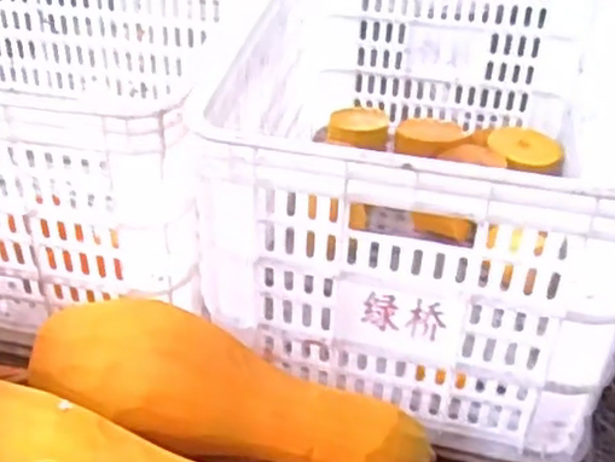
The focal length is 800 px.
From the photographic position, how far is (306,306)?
0.662m

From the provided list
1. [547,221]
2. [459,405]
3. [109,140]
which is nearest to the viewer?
[547,221]

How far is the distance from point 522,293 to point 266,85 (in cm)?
34.1

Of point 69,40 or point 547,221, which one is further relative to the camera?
point 69,40

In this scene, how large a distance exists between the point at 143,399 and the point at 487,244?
0.942ft

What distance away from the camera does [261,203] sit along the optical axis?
0.599 m

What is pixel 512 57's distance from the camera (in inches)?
39.44

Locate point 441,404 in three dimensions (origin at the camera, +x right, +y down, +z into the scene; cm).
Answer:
(11.2, 14.6, 69.4)

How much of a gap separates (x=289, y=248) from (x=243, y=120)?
0.159 m

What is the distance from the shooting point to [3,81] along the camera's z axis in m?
0.991

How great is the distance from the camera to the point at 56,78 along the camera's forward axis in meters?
0.988

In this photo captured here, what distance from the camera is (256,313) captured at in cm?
67.3

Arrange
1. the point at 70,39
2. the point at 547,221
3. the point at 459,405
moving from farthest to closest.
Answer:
the point at 70,39
the point at 459,405
the point at 547,221

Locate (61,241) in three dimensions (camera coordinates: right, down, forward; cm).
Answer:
(-22.0, 0.9, 69.9)

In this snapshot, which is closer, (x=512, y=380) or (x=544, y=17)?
(x=512, y=380)

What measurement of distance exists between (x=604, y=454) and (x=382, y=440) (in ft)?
1.781

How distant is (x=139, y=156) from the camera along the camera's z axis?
62.1 cm

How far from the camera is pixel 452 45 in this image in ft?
3.328

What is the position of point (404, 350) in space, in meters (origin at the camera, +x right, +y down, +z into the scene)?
(0.078, 0.096, 0.666)

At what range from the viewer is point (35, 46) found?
96.2 centimetres

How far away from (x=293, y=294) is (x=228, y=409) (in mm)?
104

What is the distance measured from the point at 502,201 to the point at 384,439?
21.5 cm
